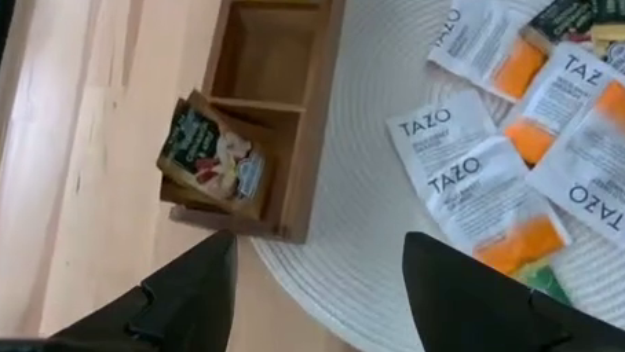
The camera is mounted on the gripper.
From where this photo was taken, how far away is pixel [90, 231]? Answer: Relative to the camera, pixel [90, 231] sits at a depth of 13.5 in.
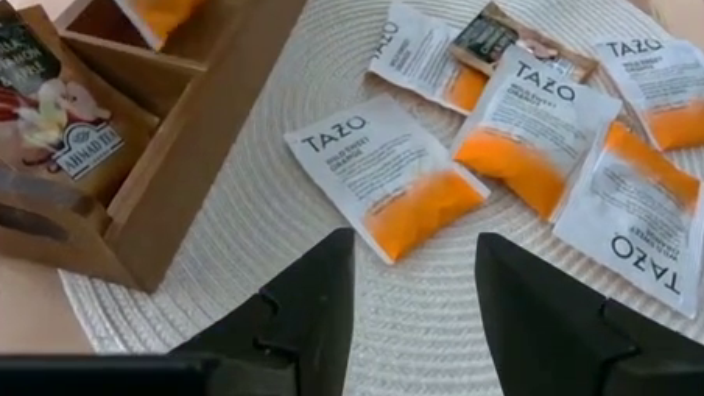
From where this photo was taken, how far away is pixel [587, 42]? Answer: Relative to the camera, pixel [587, 42] sits at a depth of 12.0 in.
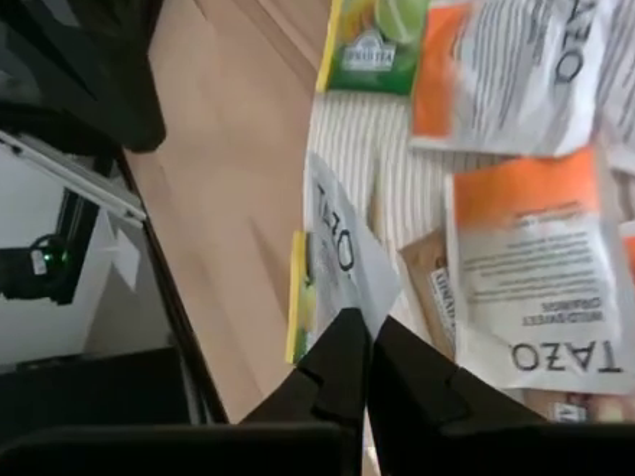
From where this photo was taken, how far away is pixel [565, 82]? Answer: Relative to the camera, pixel [565, 82] sits at a depth of 5.8 in.
